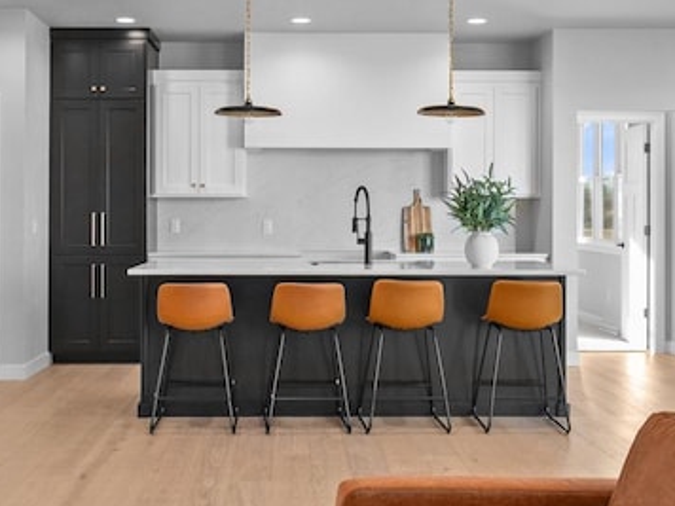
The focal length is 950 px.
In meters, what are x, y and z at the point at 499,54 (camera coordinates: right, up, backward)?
(1.45, 1.79, -8.49)

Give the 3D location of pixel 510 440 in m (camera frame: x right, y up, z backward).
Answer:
(0.94, -1.02, -5.28)

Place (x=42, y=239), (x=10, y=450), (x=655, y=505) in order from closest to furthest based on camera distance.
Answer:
(x=655, y=505) → (x=10, y=450) → (x=42, y=239)

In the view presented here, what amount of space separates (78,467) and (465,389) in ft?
7.78

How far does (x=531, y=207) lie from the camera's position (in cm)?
844

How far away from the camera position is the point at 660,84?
25.9ft

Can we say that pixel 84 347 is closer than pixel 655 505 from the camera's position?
No

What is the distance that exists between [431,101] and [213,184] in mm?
1992

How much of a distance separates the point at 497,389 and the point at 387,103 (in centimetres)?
306

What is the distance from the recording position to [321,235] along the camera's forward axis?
27.7 feet

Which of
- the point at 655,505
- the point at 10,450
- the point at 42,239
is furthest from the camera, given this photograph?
the point at 42,239

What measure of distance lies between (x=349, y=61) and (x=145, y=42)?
1.72 meters

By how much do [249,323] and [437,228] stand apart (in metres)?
3.15

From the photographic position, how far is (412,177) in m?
8.44

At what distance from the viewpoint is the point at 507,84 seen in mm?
8180

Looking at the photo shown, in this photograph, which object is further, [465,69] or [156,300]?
[465,69]

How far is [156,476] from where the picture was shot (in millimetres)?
4465

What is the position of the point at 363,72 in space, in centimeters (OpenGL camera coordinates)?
(22, 153, -796)

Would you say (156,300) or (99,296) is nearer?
(156,300)

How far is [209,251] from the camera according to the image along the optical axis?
27.2ft

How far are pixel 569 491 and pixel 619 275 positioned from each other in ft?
24.7

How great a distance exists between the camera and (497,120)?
8.17 metres

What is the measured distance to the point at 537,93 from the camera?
8.21 m
